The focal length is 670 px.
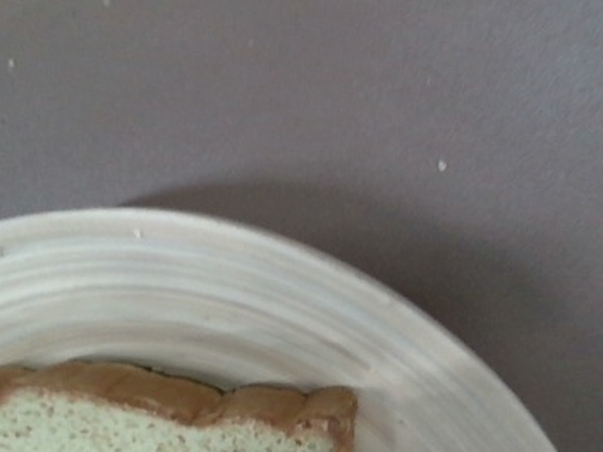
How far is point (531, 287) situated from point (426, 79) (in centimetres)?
7.3

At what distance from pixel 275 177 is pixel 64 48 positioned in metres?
0.083

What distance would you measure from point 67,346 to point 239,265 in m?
0.068

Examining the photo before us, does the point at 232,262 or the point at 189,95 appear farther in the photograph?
the point at 189,95

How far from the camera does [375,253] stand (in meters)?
0.215

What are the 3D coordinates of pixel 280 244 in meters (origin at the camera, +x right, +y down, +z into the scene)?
(-0.005, 0.005, 0.179)

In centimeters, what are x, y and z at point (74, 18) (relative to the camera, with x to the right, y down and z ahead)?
(-7.3, -6.7, 23.5)

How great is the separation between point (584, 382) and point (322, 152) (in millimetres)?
112

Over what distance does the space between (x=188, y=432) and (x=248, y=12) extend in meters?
0.130

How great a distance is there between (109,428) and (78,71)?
11.8cm

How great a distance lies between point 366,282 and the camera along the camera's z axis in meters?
0.176

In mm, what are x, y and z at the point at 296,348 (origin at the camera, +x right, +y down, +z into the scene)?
(-1, 36, 193)

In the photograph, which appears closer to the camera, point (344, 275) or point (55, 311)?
point (344, 275)

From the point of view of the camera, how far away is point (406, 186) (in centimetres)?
21.1

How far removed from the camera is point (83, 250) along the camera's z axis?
202mm

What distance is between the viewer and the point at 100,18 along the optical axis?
0.763 ft

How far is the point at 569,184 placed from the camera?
7.77 inches

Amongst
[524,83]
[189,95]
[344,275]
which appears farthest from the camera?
[189,95]

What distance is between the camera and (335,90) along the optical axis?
214 mm

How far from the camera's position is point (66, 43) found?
236 mm

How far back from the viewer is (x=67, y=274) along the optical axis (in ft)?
0.680

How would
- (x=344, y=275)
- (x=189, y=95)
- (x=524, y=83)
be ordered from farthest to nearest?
(x=189, y=95)
(x=524, y=83)
(x=344, y=275)
